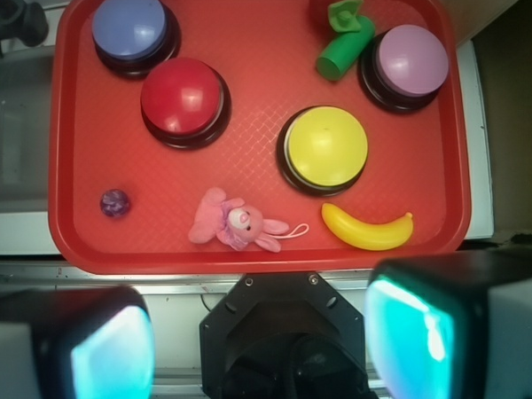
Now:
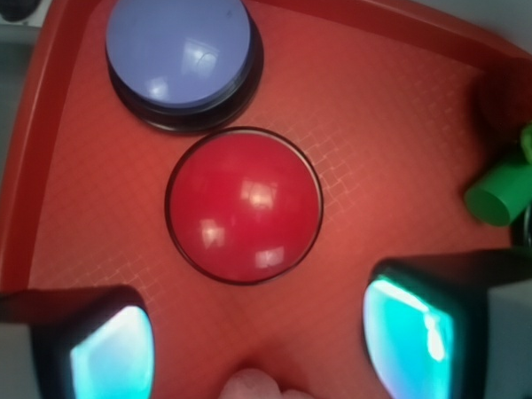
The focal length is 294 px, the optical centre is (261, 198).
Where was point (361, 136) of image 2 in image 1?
[246, 53]
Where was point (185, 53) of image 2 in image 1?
[135, 31]
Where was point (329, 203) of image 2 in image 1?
[237, 94]
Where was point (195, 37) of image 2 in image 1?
[137, 22]
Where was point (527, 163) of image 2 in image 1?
[340, 33]
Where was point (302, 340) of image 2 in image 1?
[242, 177]
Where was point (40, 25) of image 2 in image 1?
[53, 42]
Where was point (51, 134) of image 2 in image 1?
[73, 97]
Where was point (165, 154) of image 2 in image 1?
[138, 91]
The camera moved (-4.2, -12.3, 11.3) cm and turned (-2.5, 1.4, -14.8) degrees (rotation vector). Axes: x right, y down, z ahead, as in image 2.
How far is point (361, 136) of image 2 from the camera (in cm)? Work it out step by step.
Match in image 1: (246, 53)
Lens distortion: small
Corrected for the turn = (246, 53) rotated by (2.5, -1.4, 14.8) degrees = (279, 37)
Shift in y = 37 − 136 = -99 px
Pixels from centre = 37 − 198 = -161 px
Depth = (focal length × move down − pixels from centre × move ahead) ÷ shift = (294 × (-12.3) − (-161) × 11.3) ÷ (-99) = (-3616.2 − (-1819.3)) ÷ (-99) = -1796.9 ÷ (-99) = 18.2 cm
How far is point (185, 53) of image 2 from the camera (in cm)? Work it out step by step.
Match in image 1: (135, 31)
Lens distortion: too large to triangulate
Depth by eye ≈ 13.4 cm
